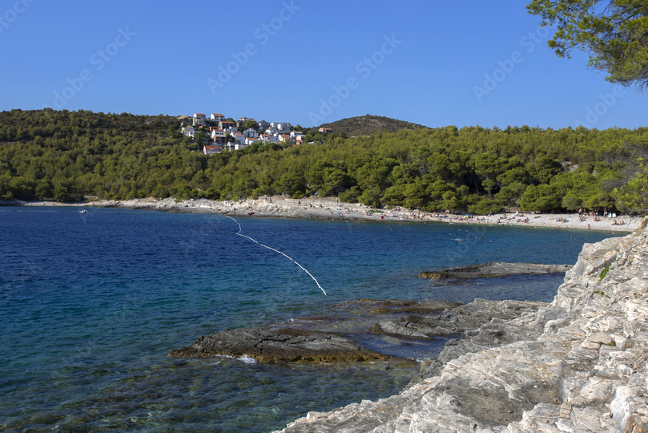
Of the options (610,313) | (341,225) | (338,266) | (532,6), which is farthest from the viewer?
(341,225)

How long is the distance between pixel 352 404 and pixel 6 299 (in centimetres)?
1863

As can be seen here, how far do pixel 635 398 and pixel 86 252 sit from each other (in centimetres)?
3972

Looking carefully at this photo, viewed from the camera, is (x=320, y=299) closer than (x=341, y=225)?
Yes

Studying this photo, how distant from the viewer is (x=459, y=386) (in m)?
6.50

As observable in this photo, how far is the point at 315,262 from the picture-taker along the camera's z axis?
3189 centimetres

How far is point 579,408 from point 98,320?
15865 millimetres

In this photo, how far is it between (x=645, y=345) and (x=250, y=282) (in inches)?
790

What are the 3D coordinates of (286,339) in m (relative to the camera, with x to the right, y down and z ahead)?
(-1.09, 3.50, 13.25)

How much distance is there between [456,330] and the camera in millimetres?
14817

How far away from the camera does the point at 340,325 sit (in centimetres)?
1562

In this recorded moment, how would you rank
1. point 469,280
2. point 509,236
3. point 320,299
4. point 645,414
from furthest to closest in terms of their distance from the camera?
point 509,236, point 469,280, point 320,299, point 645,414

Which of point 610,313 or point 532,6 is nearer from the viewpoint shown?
point 610,313

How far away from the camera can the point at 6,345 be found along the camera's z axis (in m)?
13.5

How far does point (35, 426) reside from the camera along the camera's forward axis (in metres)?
8.59

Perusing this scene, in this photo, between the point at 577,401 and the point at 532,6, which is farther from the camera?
the point at 532,6

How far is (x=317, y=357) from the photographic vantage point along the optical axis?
488 inches

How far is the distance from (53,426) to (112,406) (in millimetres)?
1151

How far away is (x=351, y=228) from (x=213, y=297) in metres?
44.6

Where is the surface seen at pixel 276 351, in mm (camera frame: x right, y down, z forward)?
(-1295, 3653, 12588)

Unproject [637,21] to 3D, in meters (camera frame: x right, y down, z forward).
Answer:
(6.43, -4.01, 9.82)

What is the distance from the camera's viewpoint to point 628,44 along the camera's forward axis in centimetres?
1061

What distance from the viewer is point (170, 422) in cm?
884
